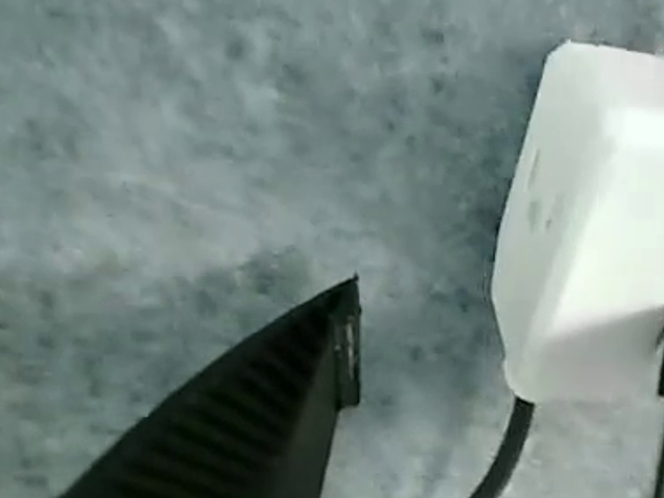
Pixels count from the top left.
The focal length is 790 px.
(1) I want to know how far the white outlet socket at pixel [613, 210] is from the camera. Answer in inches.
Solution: about 3.9in
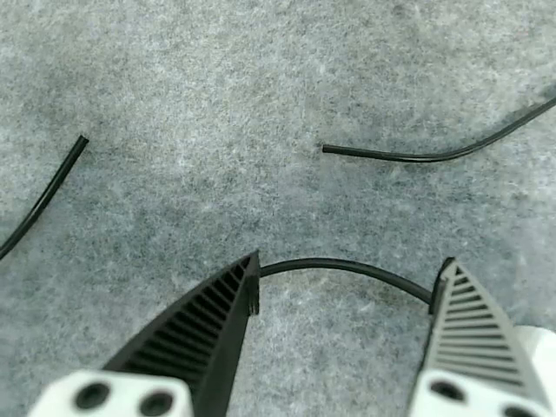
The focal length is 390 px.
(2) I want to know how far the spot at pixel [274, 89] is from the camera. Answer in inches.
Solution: about 7.4in
